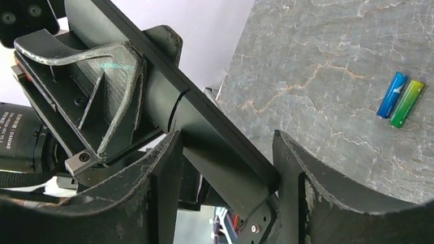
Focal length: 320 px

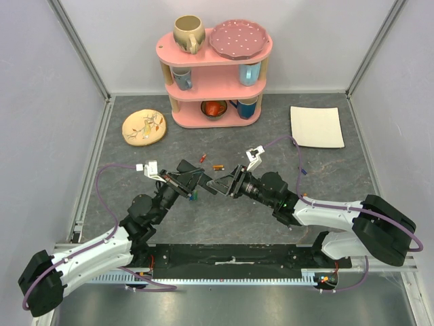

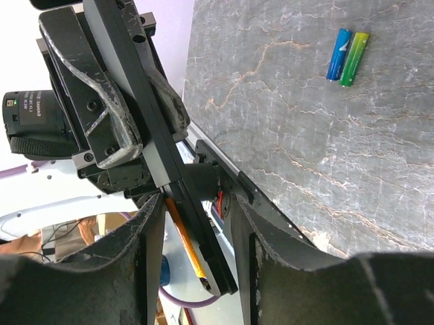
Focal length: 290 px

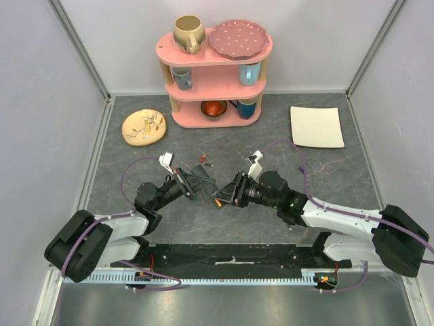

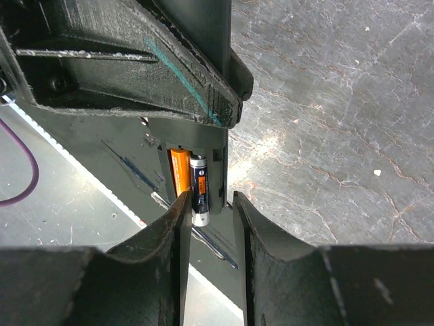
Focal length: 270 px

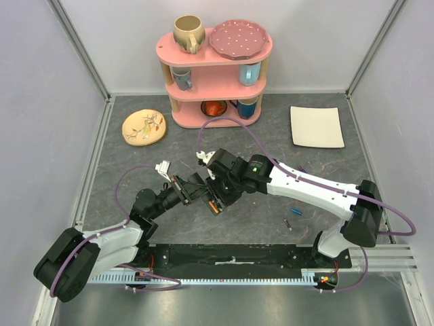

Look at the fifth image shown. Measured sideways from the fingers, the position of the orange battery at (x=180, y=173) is 1.7 cm to the left.
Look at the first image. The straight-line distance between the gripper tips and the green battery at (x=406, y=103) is 19.2 cm.
